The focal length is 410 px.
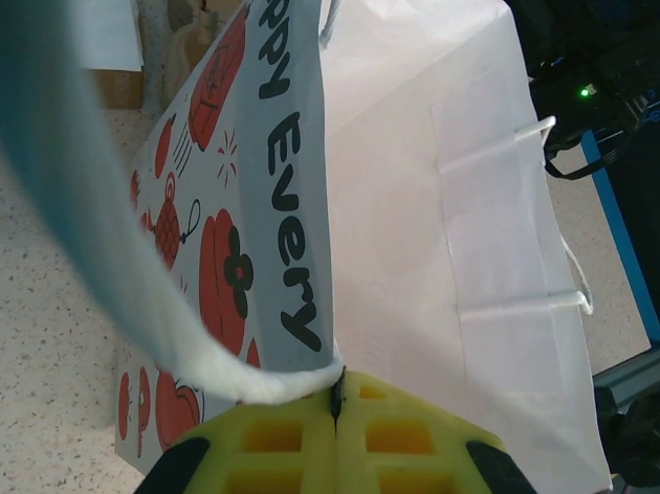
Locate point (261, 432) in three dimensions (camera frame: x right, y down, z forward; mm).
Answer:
(-12, 32, 70)

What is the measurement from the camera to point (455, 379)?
0.667 feet

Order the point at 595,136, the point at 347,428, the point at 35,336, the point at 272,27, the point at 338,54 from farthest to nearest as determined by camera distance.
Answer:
the point at 595,136 → the point at 35,336 → the point at 338,54 → the point at 272,27 → the point at 347,428

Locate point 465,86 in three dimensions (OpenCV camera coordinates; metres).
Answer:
(0.071, -0.084, 0.212)

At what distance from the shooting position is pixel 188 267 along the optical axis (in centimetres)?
15.9

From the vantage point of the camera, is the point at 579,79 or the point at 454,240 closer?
the point at 454,240

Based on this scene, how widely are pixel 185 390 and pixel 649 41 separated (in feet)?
1.008

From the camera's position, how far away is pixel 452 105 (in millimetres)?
218

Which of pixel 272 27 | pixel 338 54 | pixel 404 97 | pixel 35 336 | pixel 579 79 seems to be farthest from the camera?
pixel 35 336

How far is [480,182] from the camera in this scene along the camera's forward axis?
0.683 ft

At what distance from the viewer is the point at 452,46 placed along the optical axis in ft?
0.677

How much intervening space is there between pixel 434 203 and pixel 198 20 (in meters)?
0.253

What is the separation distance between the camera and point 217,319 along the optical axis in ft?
0.438

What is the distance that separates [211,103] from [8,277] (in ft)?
0.853

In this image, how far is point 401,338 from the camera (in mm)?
238

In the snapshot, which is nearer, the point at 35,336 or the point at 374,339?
the point at 374,339

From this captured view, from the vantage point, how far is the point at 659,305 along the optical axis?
682 millimetres

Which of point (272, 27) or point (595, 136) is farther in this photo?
point (595, 136)

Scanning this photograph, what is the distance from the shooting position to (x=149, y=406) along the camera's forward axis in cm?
20.0

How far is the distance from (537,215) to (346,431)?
0.154 meters

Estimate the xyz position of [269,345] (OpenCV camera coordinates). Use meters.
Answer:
(-0.016, 0.026, 0.106)

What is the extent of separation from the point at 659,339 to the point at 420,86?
713 millimetres

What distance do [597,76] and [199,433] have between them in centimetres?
31.4
